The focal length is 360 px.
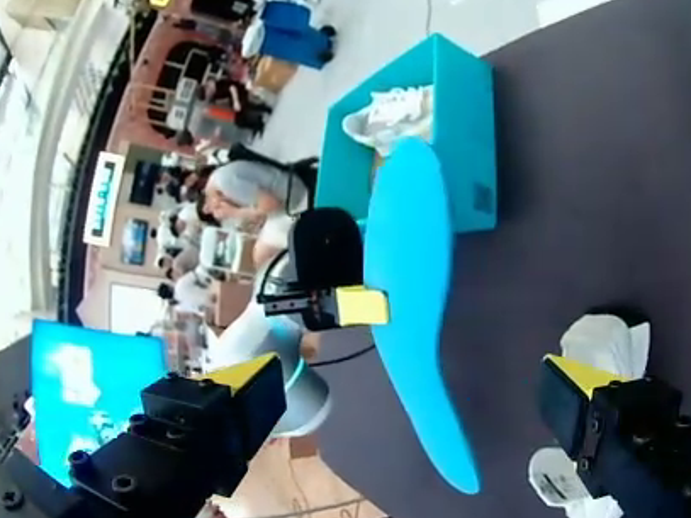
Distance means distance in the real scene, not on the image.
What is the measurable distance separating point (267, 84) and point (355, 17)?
191.5cm

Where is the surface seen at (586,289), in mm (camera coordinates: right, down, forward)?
(298, 44, 374)

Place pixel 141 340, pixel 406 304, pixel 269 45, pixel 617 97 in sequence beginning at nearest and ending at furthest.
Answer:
pixel 406 304 → pixel 617 97 → pixel 141 340 → pixel 269 45

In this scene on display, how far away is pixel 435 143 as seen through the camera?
0.446 meters

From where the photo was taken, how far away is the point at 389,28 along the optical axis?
7.665 feet

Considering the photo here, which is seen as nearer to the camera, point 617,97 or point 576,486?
point 576,486

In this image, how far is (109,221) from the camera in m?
5.780

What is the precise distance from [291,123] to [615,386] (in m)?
4.257

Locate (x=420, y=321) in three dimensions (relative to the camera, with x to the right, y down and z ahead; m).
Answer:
(0.042, 0.036, 0.199)

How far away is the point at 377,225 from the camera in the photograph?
0.780 feet

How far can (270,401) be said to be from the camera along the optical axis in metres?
0.106

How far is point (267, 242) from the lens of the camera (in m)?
2.028

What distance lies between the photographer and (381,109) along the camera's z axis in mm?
641

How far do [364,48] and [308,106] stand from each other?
1058mm

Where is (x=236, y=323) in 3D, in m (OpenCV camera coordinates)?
(-0.150, 0.088, 0.468)

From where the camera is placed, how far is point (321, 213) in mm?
331

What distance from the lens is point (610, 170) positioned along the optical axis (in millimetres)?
349

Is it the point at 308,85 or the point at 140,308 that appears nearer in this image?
the point at 308,85

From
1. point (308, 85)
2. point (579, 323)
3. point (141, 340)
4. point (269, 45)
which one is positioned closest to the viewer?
point (579, 323)

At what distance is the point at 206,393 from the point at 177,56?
7273 mm

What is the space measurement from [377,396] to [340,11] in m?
3.941

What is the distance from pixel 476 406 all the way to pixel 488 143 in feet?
1.389

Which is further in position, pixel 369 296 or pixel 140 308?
pixel 140 308
